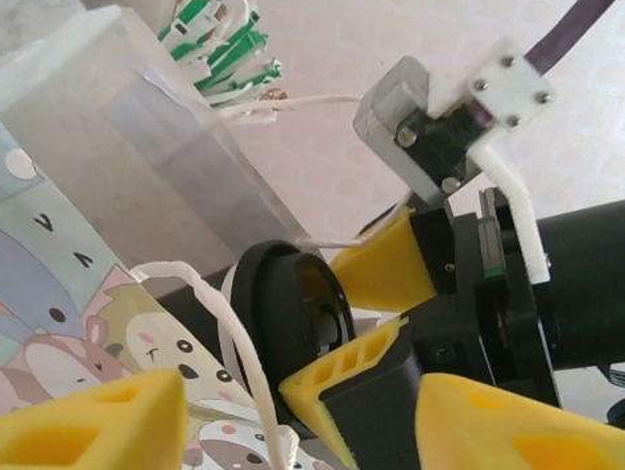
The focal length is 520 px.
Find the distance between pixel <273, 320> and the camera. 20 cm, roughly.
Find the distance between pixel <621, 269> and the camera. 17 cm, roughly.
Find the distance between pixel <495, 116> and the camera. 15 cm, roughly.
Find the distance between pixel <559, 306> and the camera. 17 cm, roughly.
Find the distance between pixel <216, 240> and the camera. 29 cm, roughly.
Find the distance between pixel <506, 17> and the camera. 59 cm, roughly.
